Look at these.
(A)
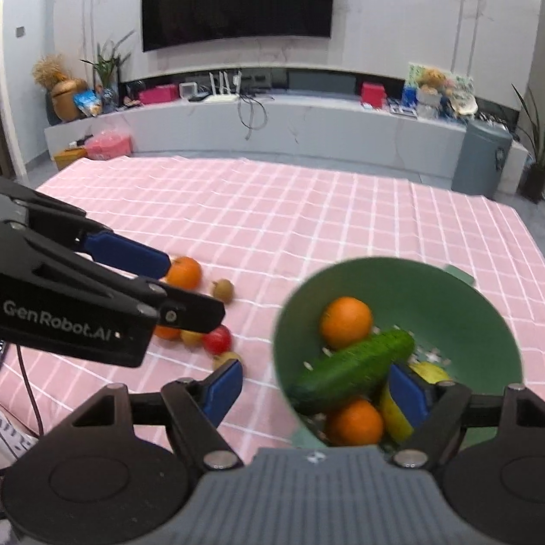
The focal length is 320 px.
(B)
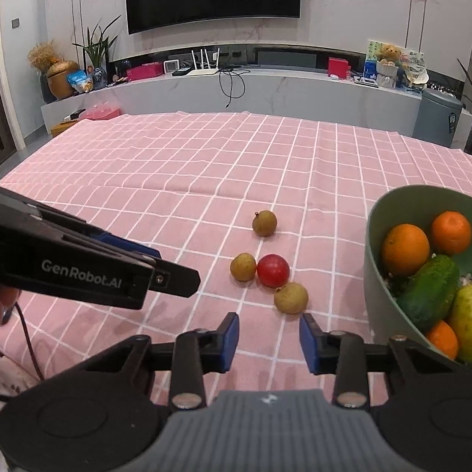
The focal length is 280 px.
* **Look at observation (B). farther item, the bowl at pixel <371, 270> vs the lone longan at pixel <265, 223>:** the lone longan
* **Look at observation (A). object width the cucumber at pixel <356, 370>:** 1.4 in
